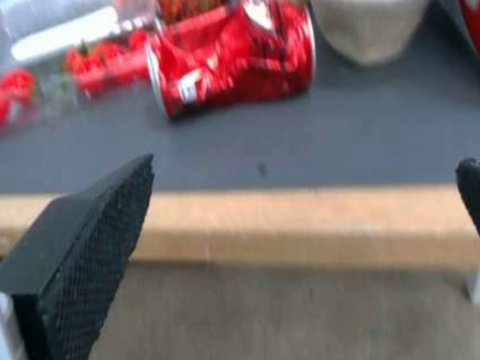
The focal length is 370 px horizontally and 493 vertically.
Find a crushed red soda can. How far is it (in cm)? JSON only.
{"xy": [247, 51], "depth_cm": 30.7}
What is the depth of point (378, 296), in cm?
107.8
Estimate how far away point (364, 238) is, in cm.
21.2
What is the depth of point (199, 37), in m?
0.308
